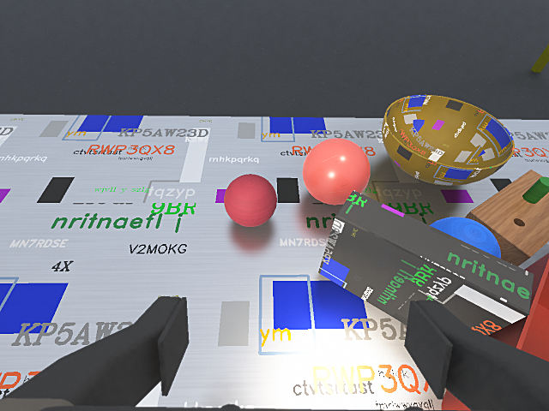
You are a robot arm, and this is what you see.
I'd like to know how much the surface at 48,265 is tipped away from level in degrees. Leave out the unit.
0
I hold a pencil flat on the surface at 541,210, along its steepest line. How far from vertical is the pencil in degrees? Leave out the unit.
90
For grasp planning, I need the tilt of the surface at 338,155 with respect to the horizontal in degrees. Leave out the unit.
20
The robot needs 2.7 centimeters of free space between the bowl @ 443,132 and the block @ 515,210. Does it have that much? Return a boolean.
False
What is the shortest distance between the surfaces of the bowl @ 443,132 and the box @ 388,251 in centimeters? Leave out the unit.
9.1
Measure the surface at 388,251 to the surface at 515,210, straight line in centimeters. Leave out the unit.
15.7
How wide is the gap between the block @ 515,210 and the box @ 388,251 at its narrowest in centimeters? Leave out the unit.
6.8
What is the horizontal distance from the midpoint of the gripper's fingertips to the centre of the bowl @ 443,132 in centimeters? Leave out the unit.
24.2
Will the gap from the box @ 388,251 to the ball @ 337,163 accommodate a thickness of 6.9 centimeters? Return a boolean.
False
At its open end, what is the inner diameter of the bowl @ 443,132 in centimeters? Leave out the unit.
10.8
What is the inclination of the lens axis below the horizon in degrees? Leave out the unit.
51
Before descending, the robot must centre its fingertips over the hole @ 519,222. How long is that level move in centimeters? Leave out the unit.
21.2
